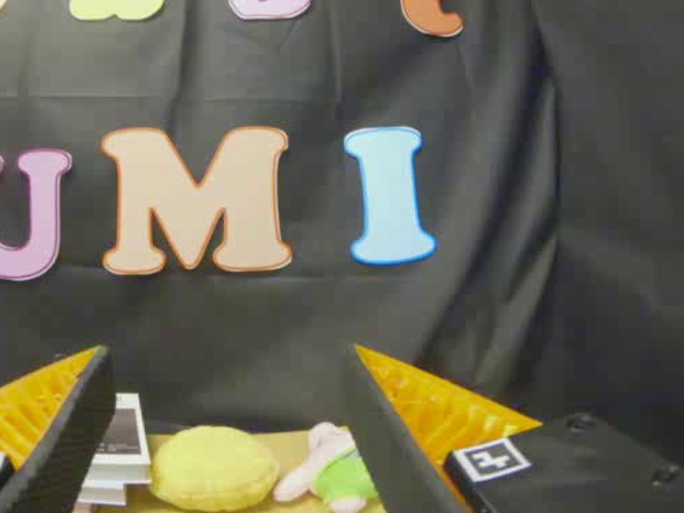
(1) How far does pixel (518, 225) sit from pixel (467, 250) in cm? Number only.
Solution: 14.2
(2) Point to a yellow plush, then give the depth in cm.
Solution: (215, 470), 46.2 cm
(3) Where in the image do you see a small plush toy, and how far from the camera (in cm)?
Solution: (331, 480), 47.7 cm
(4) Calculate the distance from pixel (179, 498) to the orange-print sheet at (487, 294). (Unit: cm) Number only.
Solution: not found
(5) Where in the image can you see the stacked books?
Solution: (116, 457)
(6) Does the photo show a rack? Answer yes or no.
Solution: no
